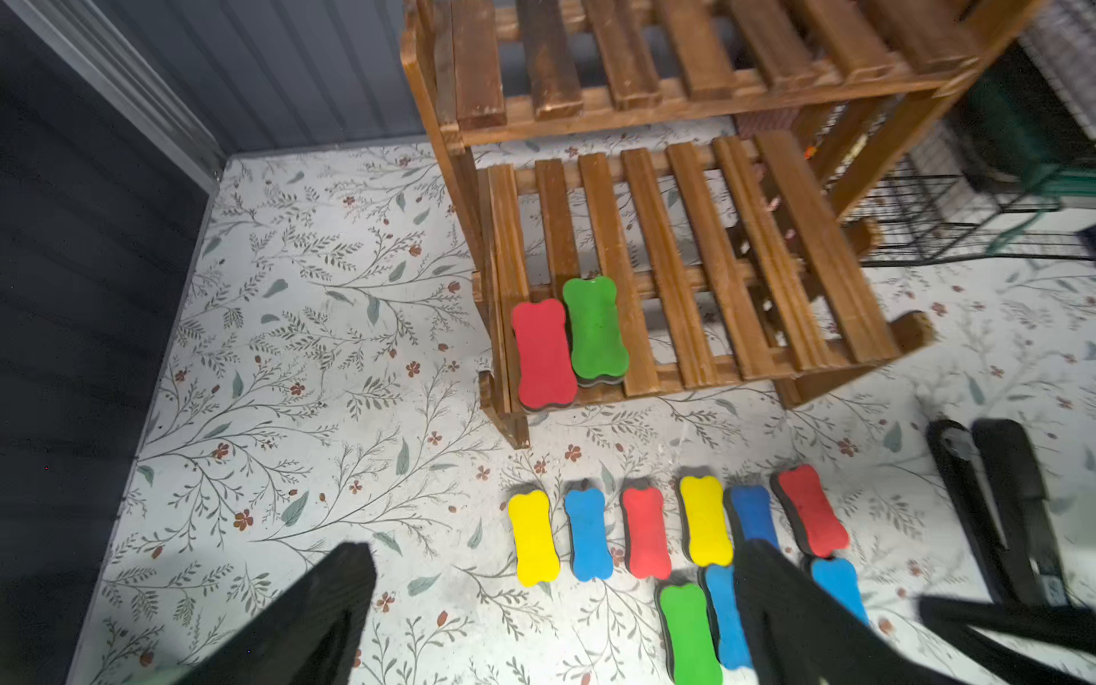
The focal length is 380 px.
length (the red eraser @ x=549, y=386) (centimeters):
7
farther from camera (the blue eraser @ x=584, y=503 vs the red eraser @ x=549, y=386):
blue eraser
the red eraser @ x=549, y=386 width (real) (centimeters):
3
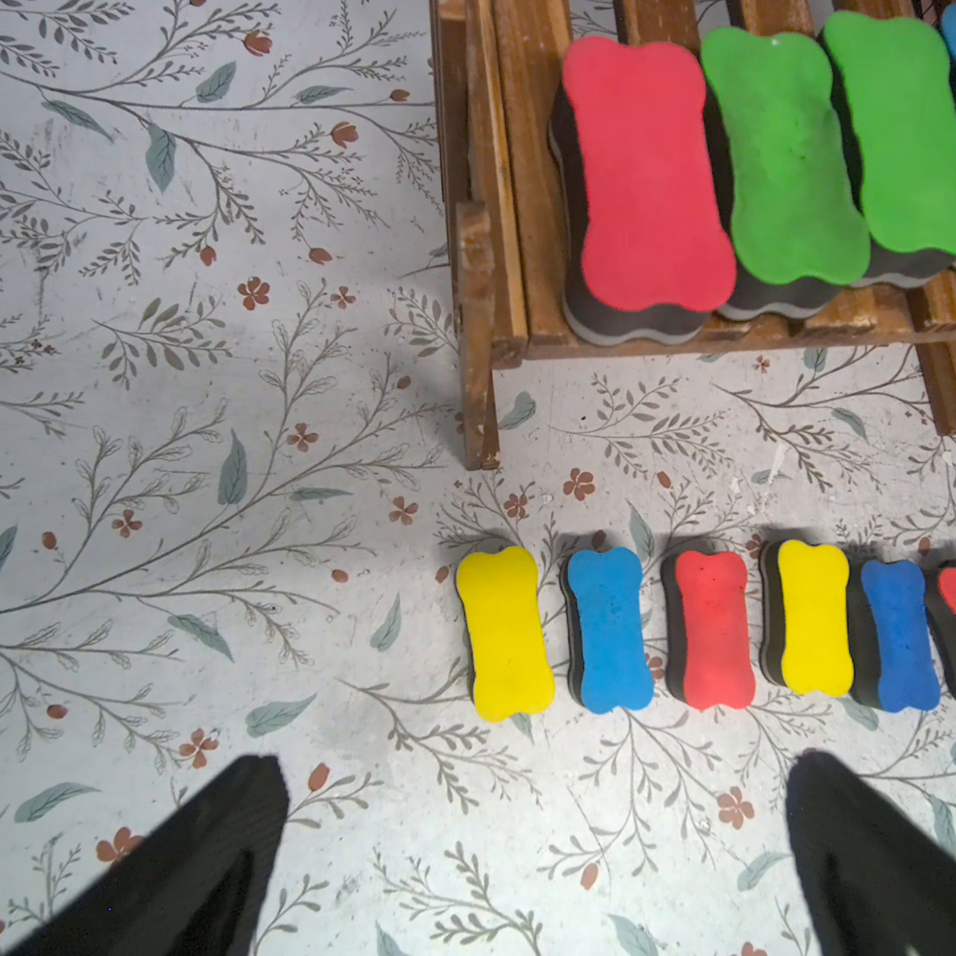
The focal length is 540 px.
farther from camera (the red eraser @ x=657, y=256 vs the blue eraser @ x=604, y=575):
blue eraser
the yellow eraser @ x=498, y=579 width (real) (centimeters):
3
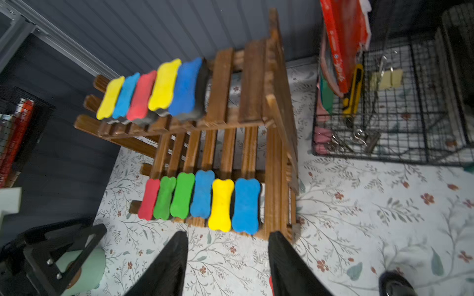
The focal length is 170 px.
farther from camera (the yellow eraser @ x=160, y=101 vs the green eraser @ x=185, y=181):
green eraser
